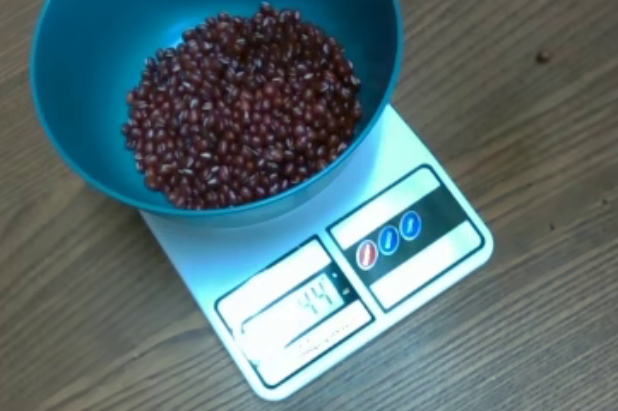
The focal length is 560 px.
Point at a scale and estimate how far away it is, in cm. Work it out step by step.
Pixel: (303, 279)
Edge pixels: (204, 311), (437, 161)
Apparent span = sqrt((437 - 204)^2 + (311 - 161)^2) = 277 px
True span: about 15.2 cm
Depth = focal length * true span / apparent span = 560 * 15.2 / 277 = 30.7 cm
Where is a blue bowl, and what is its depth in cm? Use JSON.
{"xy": [120, 7], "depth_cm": 29.3}
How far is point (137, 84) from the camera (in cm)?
31.3
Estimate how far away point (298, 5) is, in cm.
30.6
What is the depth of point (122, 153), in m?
0.299
